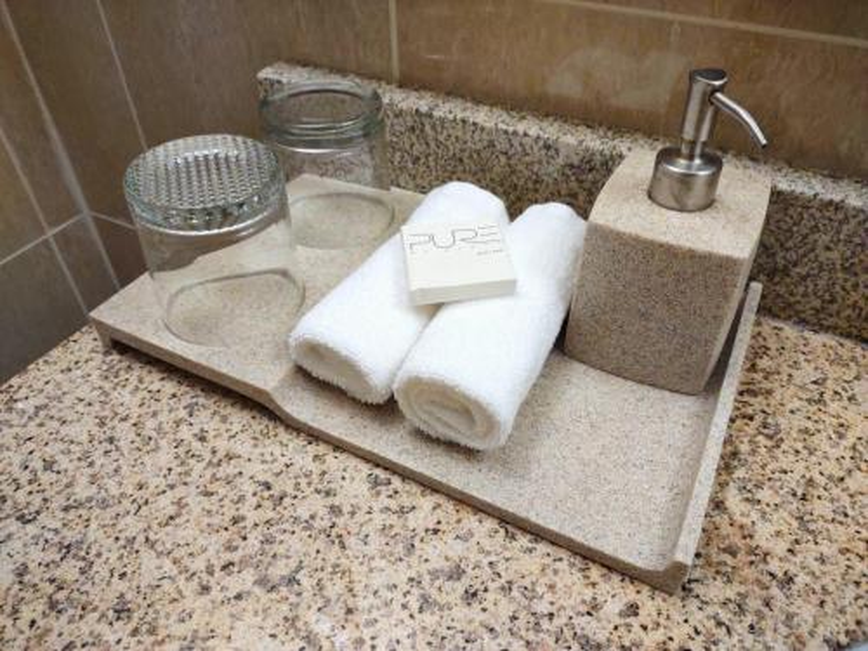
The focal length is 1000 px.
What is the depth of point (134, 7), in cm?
63.8
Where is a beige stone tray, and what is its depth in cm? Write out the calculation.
Location: (551, 457)
Opposite edges: (92, 316), (707, 488)
Size in the image = √((707 − 92)² + (488 − 316)²) = 639 px
True size ≈ 28.7 cm
Distance = focal length × true size / size in the image = 1000 × 28.7 / 639 = 44.9 cm
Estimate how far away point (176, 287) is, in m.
0.539
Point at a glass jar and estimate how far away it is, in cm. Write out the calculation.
Location: (216, 238)
Opposite edges: (184, 138), (252, 346)
Size in the image = √((252 − 184)² + (346 − 138)²) = 219 px
True size ≈ 11.2 cm
Distance = focal length × true size / size in the image = 1000 × 11.2 / 219 = 51.1 cm
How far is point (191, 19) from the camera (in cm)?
62.2
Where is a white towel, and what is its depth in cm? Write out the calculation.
Location: (495, 339)
Opposite edges: (433, 434), (575, 214)
Size in the image = √((575 − 433)² + (434 − 214)²) = 262 px
True size ≈ 11.5 cm
Distance = focal length × true size / size in the image = 1000 × 11.5 / 262 = 43.9 cm
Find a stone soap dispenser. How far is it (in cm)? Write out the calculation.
Location: (669, 254)
Opposite edges: (631, 379), (724, 73)
Size in the image = √((724 − 631)² + (379 − 73)²) = 320 px
True size ≈ 14.0 cm
Distance = focal length × true size / size in the image = 1000 × 14.0 / 320 = 43.8 cm
